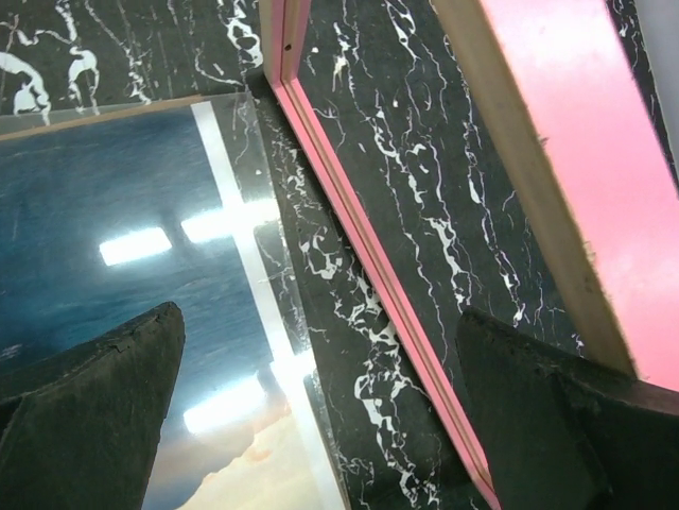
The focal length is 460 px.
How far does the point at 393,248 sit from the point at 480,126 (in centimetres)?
16.9

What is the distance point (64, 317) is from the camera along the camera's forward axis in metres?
0.312

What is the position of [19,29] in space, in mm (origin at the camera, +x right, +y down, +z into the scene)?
(-224, -158, 313)

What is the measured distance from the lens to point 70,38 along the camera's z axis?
326 mm

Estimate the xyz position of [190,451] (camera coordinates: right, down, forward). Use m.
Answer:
(-0.114, 0.149, 0.343)

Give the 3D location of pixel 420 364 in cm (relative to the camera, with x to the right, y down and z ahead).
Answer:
(7.5, 10.1, 42.4)

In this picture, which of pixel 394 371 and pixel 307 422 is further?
pixel 394 371

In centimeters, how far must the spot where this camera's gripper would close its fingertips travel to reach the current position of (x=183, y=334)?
4.7

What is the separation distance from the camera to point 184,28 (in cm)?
36.1

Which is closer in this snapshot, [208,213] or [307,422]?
[208,213]

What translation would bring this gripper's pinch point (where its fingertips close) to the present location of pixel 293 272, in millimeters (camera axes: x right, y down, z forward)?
(-32, -4, 236)

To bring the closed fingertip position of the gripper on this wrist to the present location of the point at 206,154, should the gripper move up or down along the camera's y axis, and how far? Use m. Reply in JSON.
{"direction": "up", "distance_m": 0.098}

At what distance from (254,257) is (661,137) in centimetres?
58.6

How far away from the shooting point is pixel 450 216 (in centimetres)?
46.3

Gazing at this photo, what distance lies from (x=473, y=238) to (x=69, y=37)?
1.284ft

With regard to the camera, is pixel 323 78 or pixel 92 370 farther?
pixel 323 78

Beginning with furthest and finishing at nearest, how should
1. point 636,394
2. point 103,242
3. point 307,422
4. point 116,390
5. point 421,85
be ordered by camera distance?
1. point 421,85
2. point 307,422
3. point 103,242
4. point 116,390
5. point 636,394

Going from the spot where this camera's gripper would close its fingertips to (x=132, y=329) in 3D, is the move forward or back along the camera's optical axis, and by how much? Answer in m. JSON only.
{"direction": "back", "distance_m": 0.033}

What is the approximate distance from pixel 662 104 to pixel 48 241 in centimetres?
77.1

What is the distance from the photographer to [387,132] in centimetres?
43.7

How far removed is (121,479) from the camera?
0.103 meters

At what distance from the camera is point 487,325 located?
125mm

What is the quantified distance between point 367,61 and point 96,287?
308 millimetres

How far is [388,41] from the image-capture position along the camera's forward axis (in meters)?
0.444

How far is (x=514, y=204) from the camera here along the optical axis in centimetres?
50.0

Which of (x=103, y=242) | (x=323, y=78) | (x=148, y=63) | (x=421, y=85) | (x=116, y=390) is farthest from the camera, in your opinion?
(x=421, y=85)

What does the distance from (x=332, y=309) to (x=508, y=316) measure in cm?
20.4
